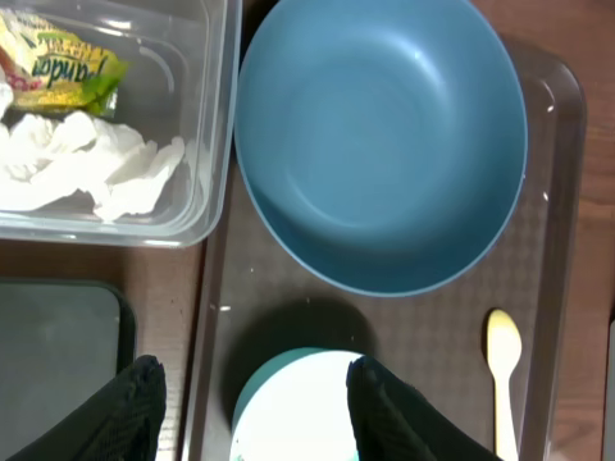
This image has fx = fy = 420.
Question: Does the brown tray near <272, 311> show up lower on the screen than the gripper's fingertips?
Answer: no

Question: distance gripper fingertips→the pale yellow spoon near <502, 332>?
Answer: 31.4 cm

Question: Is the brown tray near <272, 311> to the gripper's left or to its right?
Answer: right

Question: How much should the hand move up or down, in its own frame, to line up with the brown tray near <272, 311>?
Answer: down: 10.2 cm

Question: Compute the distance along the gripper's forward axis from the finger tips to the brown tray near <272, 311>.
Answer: 16.1 cm

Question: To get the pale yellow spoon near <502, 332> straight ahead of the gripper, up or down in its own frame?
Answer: down

